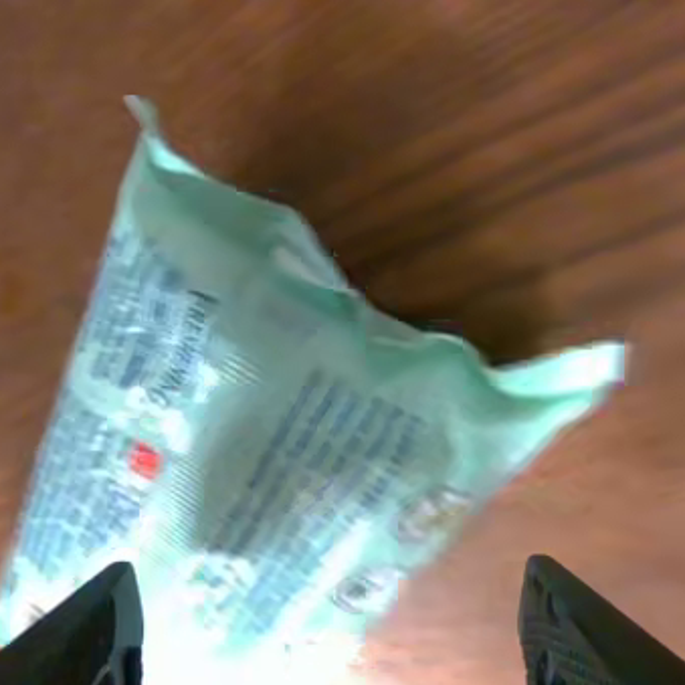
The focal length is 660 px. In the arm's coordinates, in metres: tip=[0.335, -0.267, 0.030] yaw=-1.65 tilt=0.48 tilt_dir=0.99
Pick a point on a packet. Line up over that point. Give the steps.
Packet: pixel (285, 435)
Where the gripper would land: (347, 573)
Error right in the image ≈ -0.008 m
Error up in the image ≈ 0.023 m
Image right, in the arm's axes = (cos(yaw), sin(yaw)) = (cos(-1.65), sin(-1.65)) = (-0.079, -0.997)
Image up, in the arm's axes = (-sin(yaw), cos(yaw)) = (0.997, -0.079)
Move = error right × image right + error up × image up = -0.008 × (-0.079, -0.997) + 0.023 × (0.997, -0.079) = (0.024, 0.006) m
Goal = tip + move = (0.335, -0.267) + (0.024, 0.006) = (0.359, -0.261) m
Length of the move = √(0.024² + 0.006²) = 0.025 m
Lined up before moving (within 0.02 m)? 0.025 ≥ 0.02, so no
